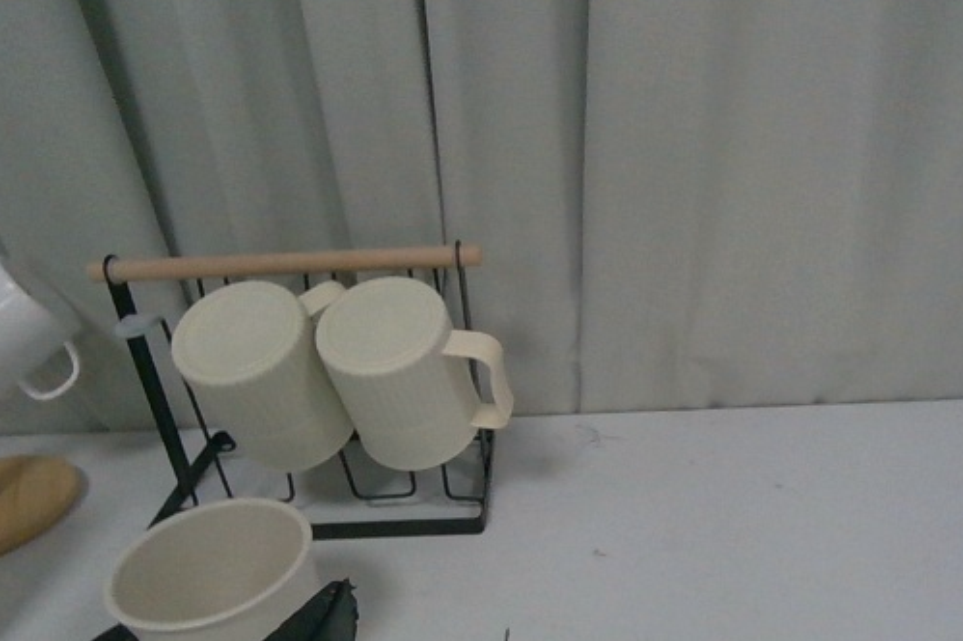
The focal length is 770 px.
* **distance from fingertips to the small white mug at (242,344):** 38.1 centimeters
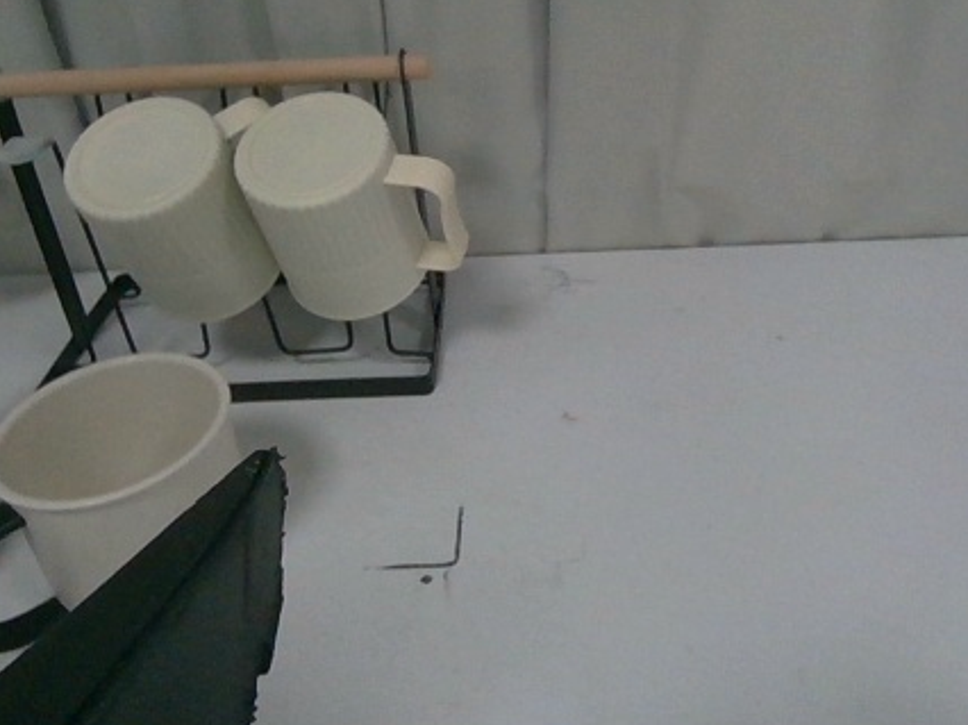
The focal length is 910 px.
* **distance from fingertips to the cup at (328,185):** 34.2 centimeters
